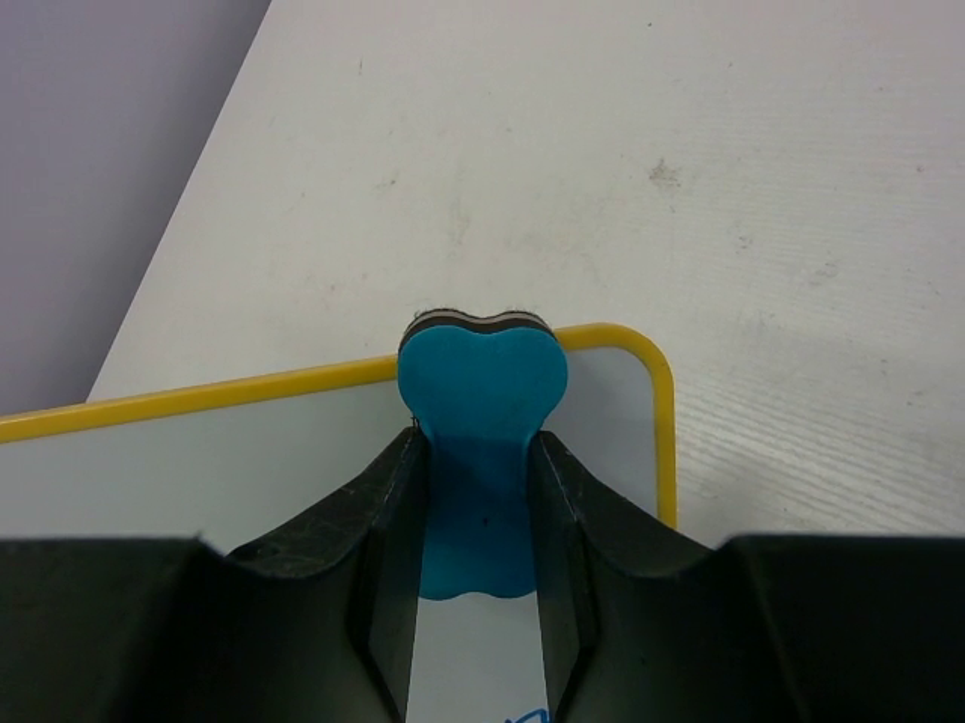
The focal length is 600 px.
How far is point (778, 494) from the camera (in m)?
0.233
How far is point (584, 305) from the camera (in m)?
0.307
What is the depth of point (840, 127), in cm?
26.3
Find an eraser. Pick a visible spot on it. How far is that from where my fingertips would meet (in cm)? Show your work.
Where the fingertips would meet: at (467, 434), depth: about 14.9 cm
Eraser: at (481, 395), depth: about 13.5 cm
Ahead = object depth - fingertip depth = 13.5 - 14.9 = -1.4 cm
Right of the fingertips: about 0.3 cm
Down from the fingertips: about -1.1 cm
Straight-line distance = sqrt(ahead^2 + right^2 + down^2) = sqrt((-1.4)^2 + 0.3^2 + (-1.1)^2) = 1.8 cm
